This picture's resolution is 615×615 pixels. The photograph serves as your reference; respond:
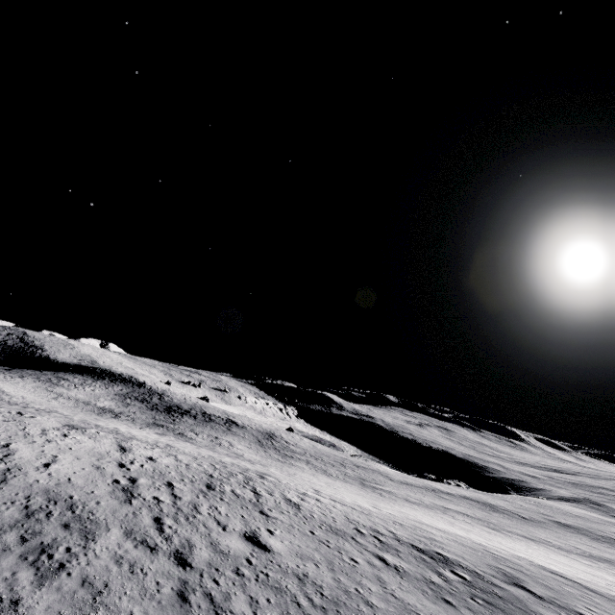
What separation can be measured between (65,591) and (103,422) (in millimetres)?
36067

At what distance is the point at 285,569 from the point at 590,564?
32.4 m

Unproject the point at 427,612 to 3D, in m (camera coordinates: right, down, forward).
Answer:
(3.87, 9.86, 9.94)

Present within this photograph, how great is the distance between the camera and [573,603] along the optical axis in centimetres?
1347

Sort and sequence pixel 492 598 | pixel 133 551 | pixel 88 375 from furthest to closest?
pixel 88 375
pixel 492 598
pixel 133 551

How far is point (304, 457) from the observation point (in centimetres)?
5091

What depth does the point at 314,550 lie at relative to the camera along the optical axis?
12227 mm

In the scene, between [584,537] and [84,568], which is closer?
[84,568]

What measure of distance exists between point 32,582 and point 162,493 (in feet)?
21.6

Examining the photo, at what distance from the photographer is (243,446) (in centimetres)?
4878

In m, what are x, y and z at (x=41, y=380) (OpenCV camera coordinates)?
(-51.87, 14.16, 60.03)

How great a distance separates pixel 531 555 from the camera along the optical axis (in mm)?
22109

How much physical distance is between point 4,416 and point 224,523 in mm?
17217

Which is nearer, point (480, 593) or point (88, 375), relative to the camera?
point (480, 593)

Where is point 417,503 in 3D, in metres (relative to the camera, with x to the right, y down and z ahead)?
(12.85, 22.83, 35.91)

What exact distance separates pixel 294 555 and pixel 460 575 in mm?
7889

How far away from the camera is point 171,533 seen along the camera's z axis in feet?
35.2

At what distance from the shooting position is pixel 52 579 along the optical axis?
24.9 ft

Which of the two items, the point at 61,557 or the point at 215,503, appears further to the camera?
the point at 215,503

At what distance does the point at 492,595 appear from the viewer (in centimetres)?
1228

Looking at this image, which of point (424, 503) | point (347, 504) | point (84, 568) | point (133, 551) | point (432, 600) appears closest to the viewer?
point (84, 568)

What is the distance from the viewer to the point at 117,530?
10.1m

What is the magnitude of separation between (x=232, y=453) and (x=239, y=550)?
108 feet
